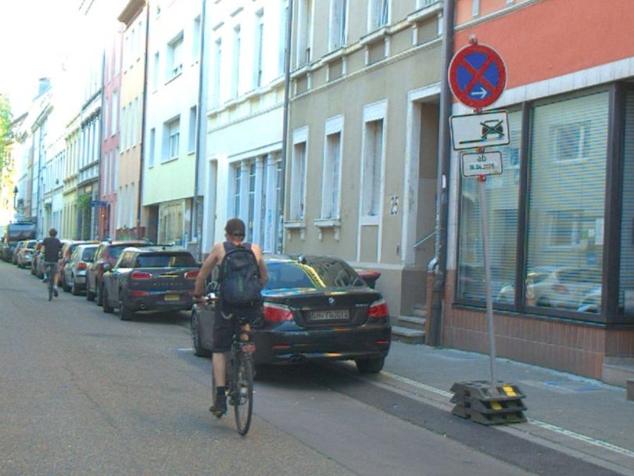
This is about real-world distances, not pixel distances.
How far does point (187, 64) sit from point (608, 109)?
27.8 metres

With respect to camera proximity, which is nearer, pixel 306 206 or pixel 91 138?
pixel 306 206

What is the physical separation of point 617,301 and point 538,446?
4724mm

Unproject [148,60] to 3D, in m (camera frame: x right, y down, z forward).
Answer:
(-6.64, -6.66, 49.40)

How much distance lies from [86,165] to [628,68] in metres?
60.2

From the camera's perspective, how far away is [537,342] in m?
16.9

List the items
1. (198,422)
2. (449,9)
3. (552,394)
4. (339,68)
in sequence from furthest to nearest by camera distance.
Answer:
1. (339,68)
2. (449,9)
3. (552,394)
4. (198,422)

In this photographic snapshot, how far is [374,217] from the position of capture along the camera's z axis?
23.2 m

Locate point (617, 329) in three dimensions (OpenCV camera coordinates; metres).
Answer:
(3.49, 1.02, 15.25)

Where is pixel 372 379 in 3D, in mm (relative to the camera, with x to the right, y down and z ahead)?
(667, 1645, 15616)

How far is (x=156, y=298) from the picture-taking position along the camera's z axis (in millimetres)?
25388

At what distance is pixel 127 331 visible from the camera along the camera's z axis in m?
22.4

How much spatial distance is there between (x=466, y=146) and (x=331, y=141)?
14.3m

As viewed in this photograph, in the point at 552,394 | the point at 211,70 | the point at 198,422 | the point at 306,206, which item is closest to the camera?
the point at 198,422

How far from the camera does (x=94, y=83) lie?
69853 mm

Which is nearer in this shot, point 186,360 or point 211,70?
point 186,360

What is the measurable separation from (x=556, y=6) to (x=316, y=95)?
11023 millimetres

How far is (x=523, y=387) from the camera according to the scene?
47.9 feet

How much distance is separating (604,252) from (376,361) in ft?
9.88

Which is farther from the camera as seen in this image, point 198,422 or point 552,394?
point 552,394

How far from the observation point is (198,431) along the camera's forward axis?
10727mm

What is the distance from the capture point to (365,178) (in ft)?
78.3

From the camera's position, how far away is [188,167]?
40537mm
